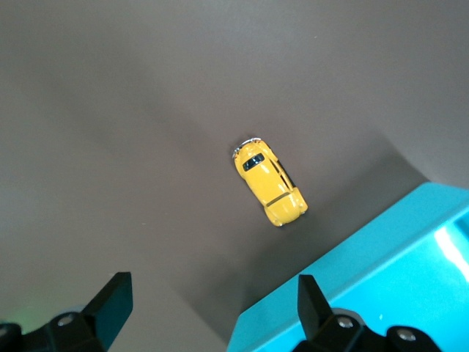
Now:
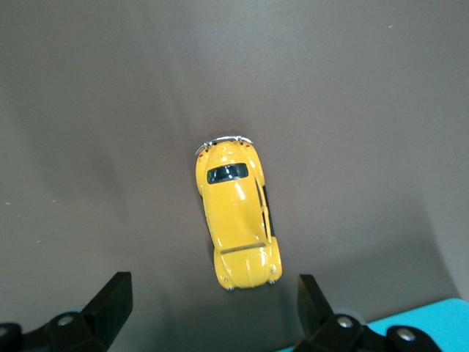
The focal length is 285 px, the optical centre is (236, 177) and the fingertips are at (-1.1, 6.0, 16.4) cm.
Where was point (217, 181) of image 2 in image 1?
[249, 168]
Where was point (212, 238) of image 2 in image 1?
[259, 200]
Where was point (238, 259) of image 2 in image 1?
[278, 206]
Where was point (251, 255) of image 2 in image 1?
[284, 201]
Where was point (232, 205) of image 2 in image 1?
[262, 178]
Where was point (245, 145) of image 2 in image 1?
[258, 142]
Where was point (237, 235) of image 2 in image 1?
[271, 193]
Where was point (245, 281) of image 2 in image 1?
[288, 218]
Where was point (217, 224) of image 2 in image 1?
[259, 191]
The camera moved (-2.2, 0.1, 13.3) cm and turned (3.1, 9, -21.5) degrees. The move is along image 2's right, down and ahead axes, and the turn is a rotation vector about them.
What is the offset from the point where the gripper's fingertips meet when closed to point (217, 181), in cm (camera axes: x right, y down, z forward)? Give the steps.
In image 1: (249, 168)
Lens distortion: small
Corrected for the turn = (249, 168) rotated by (-3.1, -9, 21.5) degrees = (205, 180)
Shift in x = 205 - 217 = -12 px
Pixels from centre = 205 - 236 = -31 px
Depth = (focal length * move right - pixels from centre * move ahead) / shift = (285 * (-2.2) - (-31) * 13.3) / (-12) = (-627 - (-412.3)) / (-12) = -214.7 / (-12) = 17.9 cm
Right of the camera = (x - centre x) * depth / focal length = (217 - 236) * 17.9 / 285 = -1.2 cm
Down from the camera = (y - centre y) * depth / focal length = (181 - 177) * 17.9 / 285 = 0.3 cm
From the fingertips = (right, down, depth) - fingertips = (-1.2, 0.3, 17.9) - (-1.1, 6.0, 16.4) = (-0.1, -5.7, 1.5) cm
If I closed now, would that point be between the fingertips? no
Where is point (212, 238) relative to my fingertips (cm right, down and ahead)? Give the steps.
In image 1: (259, 200)
Lens distortion: small
Corrected for the turn = (259, 200) rotated by (-3.1, -9, 21.5) degrees = (202, 214)
Shift in y = 214 - 238 = -24 px
Pixels from centre = 214 - 177 = 37 px
Depth = (focal length * move down - pixels from centre * move ahead) / shift = (285 * 0.1 - 37 * 13.3) / (-24) = (28.5 - 492.1) / (-24) = -463.6 / (-24) = 19.3 cm
Right of the camera = (x - centre x) * depth / focal length = (212 - 236) * 19.3 / 285 = -1.6 cm
Down from the camera = (y - centre y) * depth / focal length = (238 - 177) * 19.3 / 285 = 4.1 cm
From the fingertips = (right, down, depth) - fingertips = (-1.6, 4.1, 19.3) - (-1.1, 6.0, 16.4) = (-0.5, -1.9, 2.9) cm
If I closed now, would that point be between the fingertips? no
